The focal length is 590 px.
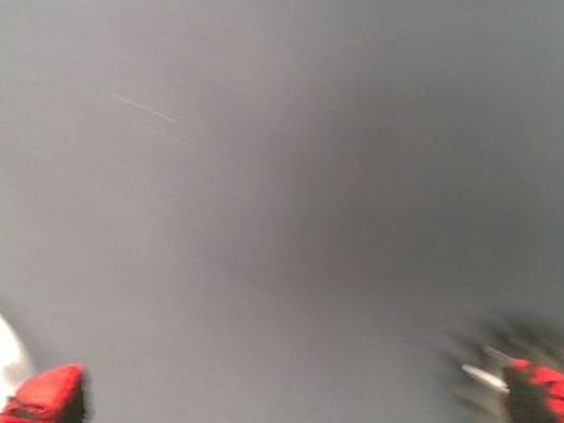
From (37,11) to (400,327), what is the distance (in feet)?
0.598

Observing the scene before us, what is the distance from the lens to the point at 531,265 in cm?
24.5

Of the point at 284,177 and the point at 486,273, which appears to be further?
the point at 486,273

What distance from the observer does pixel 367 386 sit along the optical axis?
253 mm

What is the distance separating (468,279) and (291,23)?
0.123m

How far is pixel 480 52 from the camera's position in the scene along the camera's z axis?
0.219 m

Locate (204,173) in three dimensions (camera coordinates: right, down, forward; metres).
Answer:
(-0.029, -0.014, 0.220)

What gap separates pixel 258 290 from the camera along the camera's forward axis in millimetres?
235

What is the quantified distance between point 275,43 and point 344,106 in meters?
0.034

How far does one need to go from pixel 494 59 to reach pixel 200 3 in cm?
10.9

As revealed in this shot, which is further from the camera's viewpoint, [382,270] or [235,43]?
[382,270]

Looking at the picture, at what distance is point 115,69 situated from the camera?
20.5 centimetres

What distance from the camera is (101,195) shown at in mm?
218

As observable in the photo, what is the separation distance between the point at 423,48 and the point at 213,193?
0.093 m

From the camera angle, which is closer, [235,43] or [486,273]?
[235,43]

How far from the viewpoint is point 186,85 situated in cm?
21.0

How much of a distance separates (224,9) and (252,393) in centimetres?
15.4

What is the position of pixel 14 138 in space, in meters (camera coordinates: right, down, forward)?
(-0.096, -0.026, 0.206)

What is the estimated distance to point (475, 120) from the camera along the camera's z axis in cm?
22.6

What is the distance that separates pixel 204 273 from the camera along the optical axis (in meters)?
0.231

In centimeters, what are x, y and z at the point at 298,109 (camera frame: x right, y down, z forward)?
(0.6, -3.7, 21.7)
